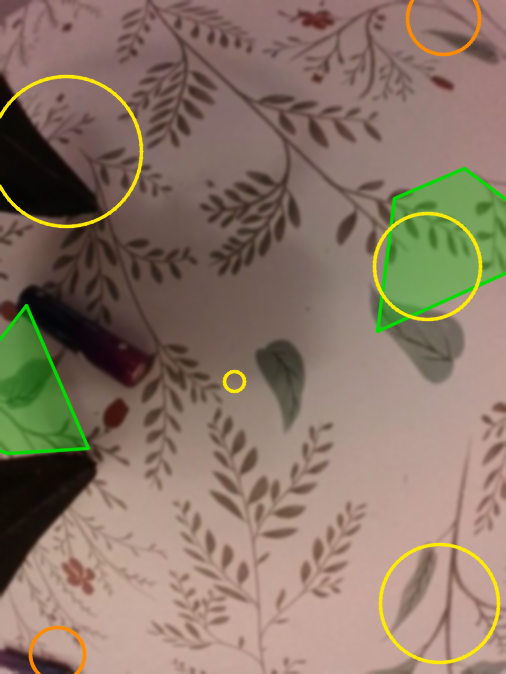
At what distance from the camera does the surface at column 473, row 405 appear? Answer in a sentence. From where the picture was taken, the surface at column 473, row 405 is about 8.8 centimeters away.
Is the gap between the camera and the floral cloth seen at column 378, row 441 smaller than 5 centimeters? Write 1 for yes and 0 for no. 0
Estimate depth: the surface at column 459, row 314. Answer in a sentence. The camera depth at the surface at column 459, row 314 is 9.0 centimeters.
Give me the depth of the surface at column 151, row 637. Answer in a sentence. The distance between the lens and the surface at column 151, row 637 is 9.1 centimeters.
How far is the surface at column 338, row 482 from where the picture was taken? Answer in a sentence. From the viewpoint of this photo, the surface at column 338, row 482 is 9.0 centimeters away.
